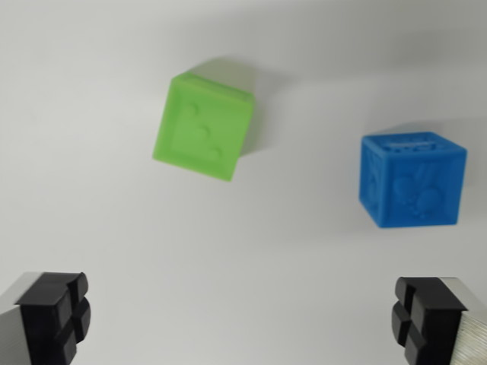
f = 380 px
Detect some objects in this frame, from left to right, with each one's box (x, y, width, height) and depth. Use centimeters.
1. green cube: [153, 73, 101, 108]; 24.5 cm
2. blue cube: [359, 132, 108, 95]; 26.2 cm

